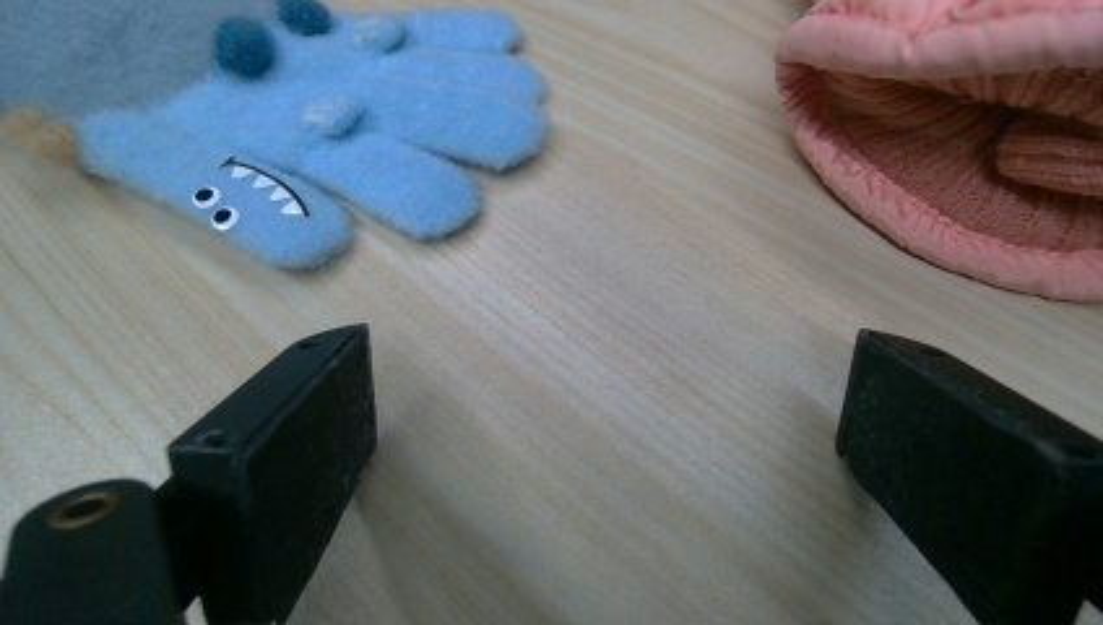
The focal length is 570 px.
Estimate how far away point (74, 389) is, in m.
0.107
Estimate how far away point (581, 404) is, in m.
0.105
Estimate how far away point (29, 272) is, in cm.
11.9
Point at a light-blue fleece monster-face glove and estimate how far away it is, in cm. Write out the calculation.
Pixel: (334, 102)
Opposite edges: (76, 134), (542, 134)
Apparent size = 542 − 76 = 466 px
True size ≈ 10.1 cm
Distance = focal length × true size / apparent size = 570 × 10.1 / 466 = 12.4 cm
